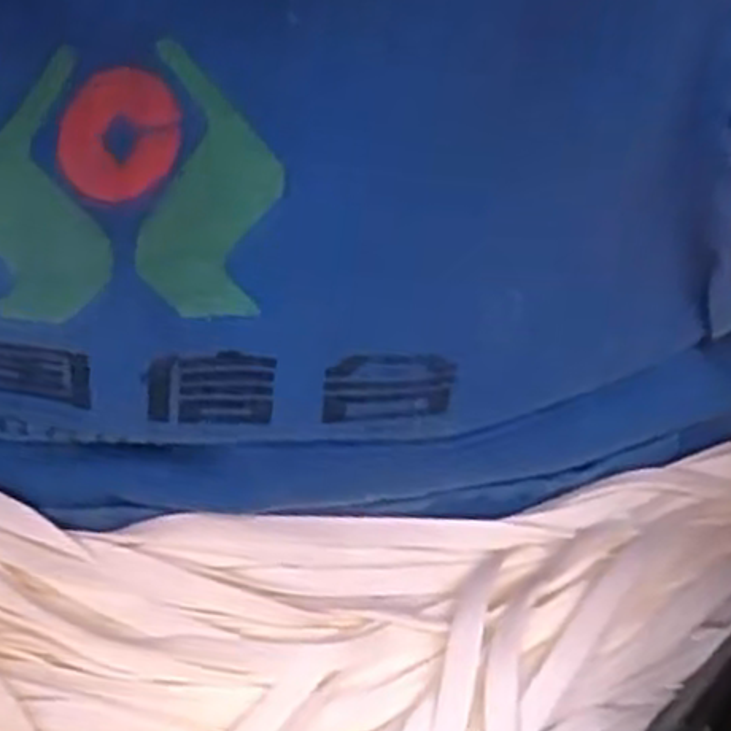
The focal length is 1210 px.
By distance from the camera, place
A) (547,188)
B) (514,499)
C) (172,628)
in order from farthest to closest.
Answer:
(514,499) > (172,628) > (547,188)

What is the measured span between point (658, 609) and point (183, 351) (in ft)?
0.468

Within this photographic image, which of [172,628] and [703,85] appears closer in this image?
[703,85]

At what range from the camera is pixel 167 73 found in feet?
0.757

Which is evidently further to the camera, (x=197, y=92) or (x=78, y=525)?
(x=78, y=525)

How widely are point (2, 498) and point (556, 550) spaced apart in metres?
0.150

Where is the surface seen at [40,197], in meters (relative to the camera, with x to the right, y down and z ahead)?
(-0.063, -0.033, 0.233)

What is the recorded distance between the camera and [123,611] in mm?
302

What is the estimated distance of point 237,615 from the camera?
309 millimetres

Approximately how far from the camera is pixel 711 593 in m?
0.321

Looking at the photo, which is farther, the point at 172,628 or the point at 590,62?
the point at 172,628

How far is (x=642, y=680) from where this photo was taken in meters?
0.315

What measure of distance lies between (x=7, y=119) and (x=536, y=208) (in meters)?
0.108

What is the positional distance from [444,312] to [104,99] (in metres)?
0.087

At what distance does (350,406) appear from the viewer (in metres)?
0.283

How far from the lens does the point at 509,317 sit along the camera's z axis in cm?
27.4

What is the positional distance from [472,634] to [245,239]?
0.393 feet

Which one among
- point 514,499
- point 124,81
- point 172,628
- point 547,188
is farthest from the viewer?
point 514,499

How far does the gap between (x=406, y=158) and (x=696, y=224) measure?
7.0 centimetres

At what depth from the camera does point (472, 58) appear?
0.236m

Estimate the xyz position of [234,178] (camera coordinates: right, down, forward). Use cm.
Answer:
(-2.7, -3.7, 24.7)

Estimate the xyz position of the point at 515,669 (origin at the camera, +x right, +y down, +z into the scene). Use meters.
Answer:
(0.037, 0.075, 0.301)

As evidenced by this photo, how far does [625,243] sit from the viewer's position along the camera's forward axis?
0.272m
